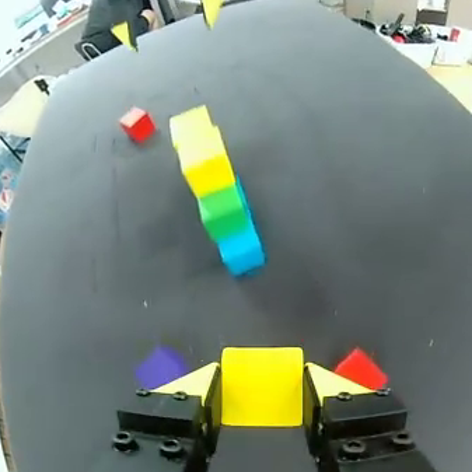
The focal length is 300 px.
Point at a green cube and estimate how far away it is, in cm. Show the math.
Location: (224, 214)
Edge pixels: (202, 222), (243, 204)
Apparent size = √((243 − 202)² + (222 − 204)²) = 45 px
True size ≈ 3.1 cm
Distance = focal length × true size / apparent size = 300 × 3.1 / 45 = 20.7 cm
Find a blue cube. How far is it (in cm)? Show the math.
Location: (240, 250)
Edge pixels: (223, 261), (259, 243)
Apparent size = √((259 − 223)² + (261 − 243)²) = 40 px
True size ≈ 3.0 cm
Distance = focal length × true size / apparent size = 300 × 3.0 / 40 = 22.5 cm
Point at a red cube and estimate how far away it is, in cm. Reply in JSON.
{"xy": [137, 123], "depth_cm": 31.9}
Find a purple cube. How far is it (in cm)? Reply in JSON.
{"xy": [161, 367], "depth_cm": 19.2}
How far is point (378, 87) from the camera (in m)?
0.325
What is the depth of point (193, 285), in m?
0.246
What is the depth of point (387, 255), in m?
0.232
